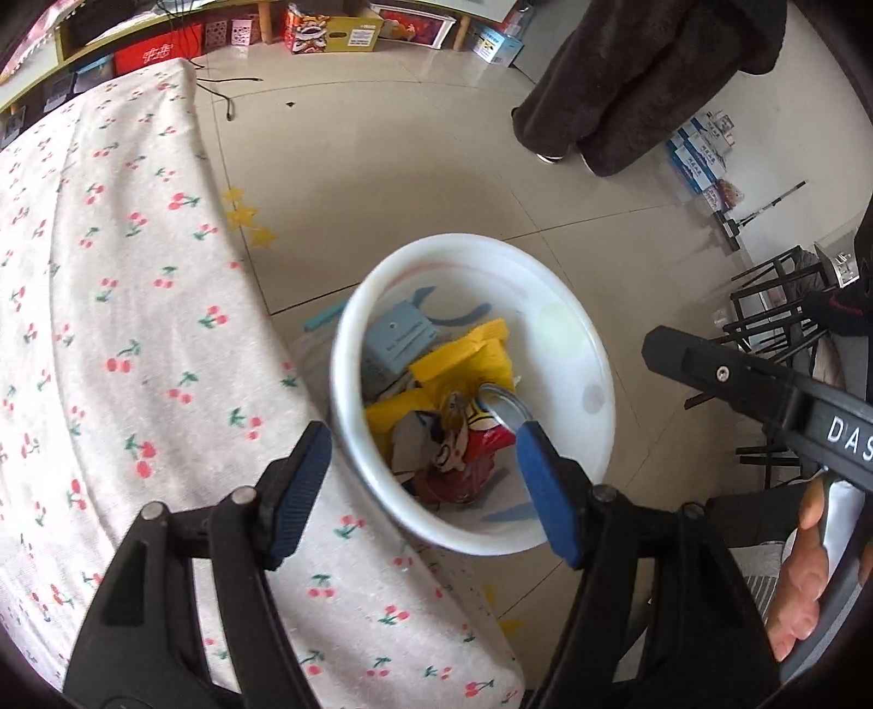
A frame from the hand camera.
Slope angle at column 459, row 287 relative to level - 85 deg
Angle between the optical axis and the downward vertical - 29 deg
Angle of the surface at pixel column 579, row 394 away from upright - 5 deg
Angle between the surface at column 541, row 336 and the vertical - 4 deg
